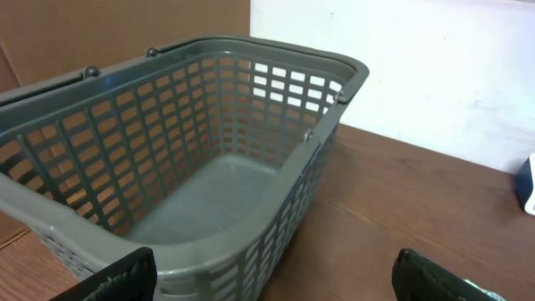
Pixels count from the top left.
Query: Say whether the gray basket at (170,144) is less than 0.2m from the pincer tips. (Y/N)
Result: N.
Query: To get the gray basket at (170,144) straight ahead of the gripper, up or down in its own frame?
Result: Down.
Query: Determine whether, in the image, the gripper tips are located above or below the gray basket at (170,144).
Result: Below.
